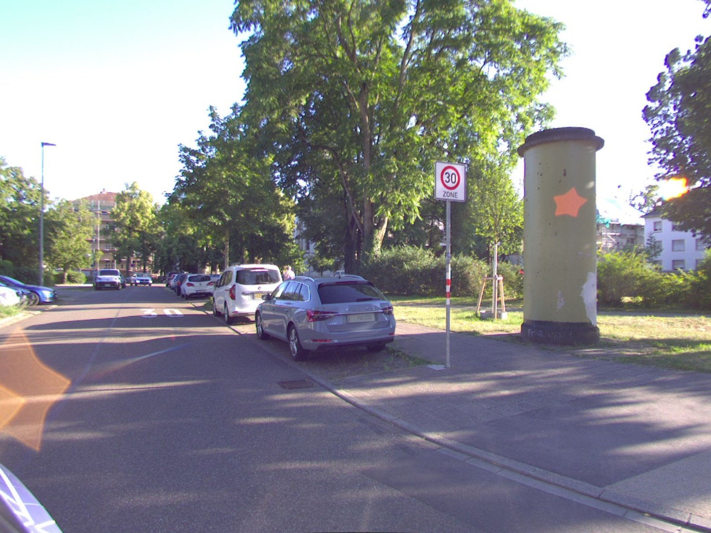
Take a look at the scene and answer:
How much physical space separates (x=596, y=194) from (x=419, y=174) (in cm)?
1298

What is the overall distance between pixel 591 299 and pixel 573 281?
50 centimetres

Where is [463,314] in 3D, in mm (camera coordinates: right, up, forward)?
(3522, -1531, 14425)

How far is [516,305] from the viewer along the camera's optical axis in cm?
1763

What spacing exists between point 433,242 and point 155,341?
5044 cm

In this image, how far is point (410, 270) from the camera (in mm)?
22482

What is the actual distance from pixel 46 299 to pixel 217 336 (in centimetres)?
1518

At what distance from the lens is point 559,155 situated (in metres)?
8.62

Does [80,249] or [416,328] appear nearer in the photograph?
[416,328]

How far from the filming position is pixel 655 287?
16.7m

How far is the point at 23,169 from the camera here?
158 feet

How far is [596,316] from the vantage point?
8.63 m

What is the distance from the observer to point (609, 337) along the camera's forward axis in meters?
9.28

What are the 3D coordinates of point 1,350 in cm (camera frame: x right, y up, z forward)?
(-702, -161, 889)

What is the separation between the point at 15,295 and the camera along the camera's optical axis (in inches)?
672

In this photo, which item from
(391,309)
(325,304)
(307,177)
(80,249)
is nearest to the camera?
(325,304)

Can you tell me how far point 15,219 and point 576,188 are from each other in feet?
184

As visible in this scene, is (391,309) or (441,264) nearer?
(391,309)

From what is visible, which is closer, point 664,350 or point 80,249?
point 664,350

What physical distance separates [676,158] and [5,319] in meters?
55.1

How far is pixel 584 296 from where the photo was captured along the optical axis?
8524 mm

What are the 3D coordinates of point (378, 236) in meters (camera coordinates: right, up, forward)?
(1.38, 1.73, 26.25)

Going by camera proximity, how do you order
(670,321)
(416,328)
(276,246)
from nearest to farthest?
(416,328)
(670,321)
(276,246)
